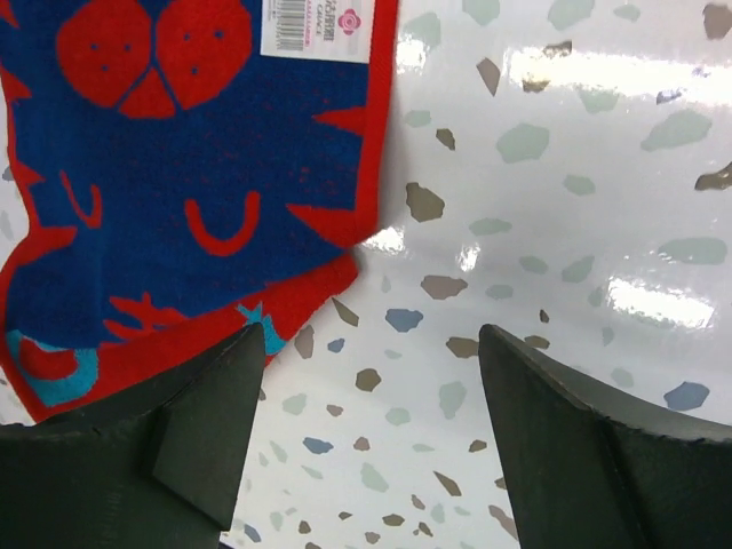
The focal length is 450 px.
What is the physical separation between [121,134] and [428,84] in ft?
0.510

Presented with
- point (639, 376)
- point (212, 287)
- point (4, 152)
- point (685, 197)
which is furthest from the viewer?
point (4, 152)

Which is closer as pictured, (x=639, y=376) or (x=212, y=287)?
(x=639, y=376)

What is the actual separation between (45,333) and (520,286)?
27.9 centimetres

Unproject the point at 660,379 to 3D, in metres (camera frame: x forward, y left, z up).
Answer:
(0.181, -0.116, -0.040)

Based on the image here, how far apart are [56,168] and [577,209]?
0.903 feet

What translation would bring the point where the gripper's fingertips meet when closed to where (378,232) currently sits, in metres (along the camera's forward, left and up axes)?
(0.060, -0.003, 0.040)

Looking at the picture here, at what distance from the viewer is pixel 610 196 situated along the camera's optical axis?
169 mm

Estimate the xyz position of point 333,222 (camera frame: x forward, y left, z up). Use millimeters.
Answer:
(197, 18, 26)

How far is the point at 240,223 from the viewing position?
211 mm

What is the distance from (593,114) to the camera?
0.534 feet

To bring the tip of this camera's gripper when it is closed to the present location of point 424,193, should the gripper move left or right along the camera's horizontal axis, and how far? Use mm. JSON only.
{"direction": "right", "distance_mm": 23}

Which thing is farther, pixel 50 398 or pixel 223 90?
pixel 50 398

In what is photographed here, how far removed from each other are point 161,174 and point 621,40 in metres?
0.203

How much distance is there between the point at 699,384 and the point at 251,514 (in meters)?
0.278

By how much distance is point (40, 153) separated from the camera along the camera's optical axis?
0.260 meters

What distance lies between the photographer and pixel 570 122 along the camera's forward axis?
0.546 ft

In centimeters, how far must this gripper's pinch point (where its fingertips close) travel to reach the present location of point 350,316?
8.0

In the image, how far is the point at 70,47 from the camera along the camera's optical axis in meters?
0.229

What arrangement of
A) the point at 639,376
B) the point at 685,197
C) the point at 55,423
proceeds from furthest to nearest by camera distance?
the point at 639,376, the point at 685,197, the point at 55,423

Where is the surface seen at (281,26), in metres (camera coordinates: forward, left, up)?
(0.192, 0.040, 0.109)

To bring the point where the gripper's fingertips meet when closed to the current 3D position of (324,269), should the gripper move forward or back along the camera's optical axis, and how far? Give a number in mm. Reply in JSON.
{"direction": "forward", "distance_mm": 60}

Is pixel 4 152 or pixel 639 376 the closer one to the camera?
pixel 639 376

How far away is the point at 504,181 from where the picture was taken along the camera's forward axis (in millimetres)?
181

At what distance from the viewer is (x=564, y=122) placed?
16.7 centimetres

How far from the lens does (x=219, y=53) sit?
200mm

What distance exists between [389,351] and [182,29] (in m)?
0.180
